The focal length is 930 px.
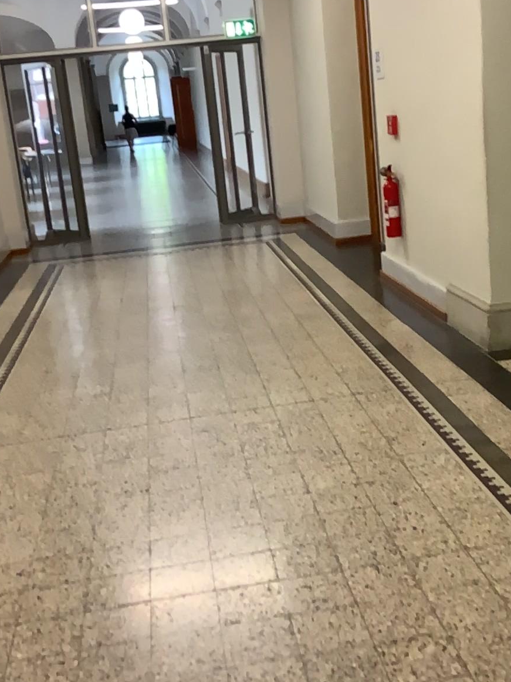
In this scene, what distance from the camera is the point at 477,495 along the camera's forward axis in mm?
3347

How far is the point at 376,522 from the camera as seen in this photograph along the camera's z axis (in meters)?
3.24

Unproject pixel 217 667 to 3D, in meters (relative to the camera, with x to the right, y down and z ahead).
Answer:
(-0.10, 0.87, 2.53)

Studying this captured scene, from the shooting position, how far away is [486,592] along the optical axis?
2732mm

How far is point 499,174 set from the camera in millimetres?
4800

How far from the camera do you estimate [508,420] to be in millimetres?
4027

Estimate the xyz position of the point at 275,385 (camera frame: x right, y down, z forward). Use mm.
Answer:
(102, 226, 4772)

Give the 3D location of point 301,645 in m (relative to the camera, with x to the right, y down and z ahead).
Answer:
(0.13, 0.83, 2.59)

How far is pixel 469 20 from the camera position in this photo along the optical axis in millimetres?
4721

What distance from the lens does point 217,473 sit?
379 centimetres

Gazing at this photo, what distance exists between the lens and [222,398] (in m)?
4.67

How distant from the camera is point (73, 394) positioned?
4.99 meters

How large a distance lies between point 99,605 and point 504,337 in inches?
111
